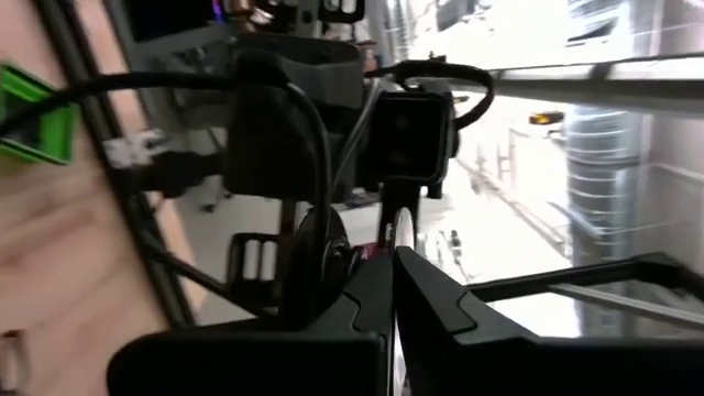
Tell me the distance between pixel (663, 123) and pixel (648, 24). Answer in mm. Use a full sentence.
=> The direct distance between pixel (663, 123) and pixel (648, 24) works out to 669 mm.
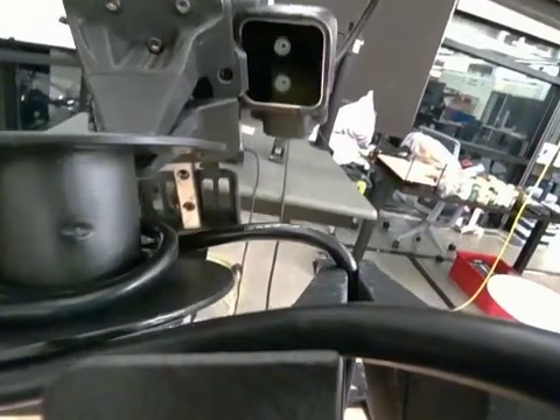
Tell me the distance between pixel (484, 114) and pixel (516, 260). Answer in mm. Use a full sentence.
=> The direct distance between pixel (484, 114) and pixel (516, 260) works out to 1494 mm.
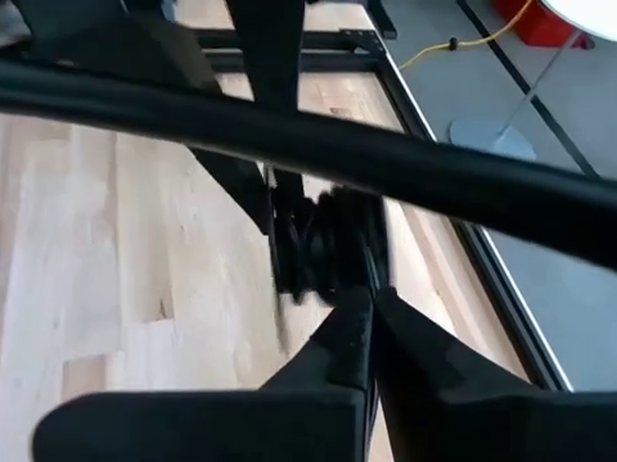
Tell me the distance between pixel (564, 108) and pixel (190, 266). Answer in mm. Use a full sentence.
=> The direct distance between pixel (564, 108) and pixel (190, 266) works out to 2344 mm.
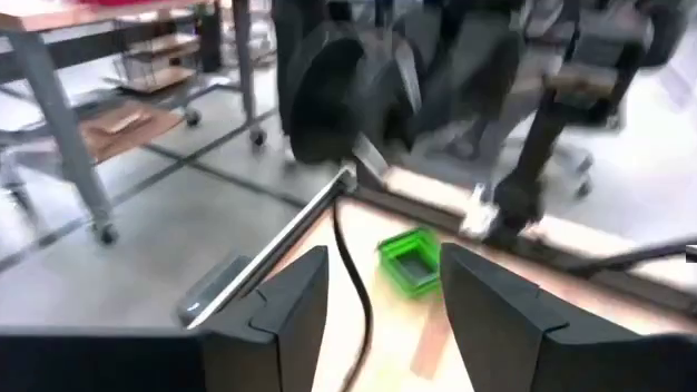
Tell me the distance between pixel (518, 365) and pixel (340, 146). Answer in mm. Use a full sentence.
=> The direct distance between pixel (518, 365) and pixel (340, 146) works out to 124 mm.
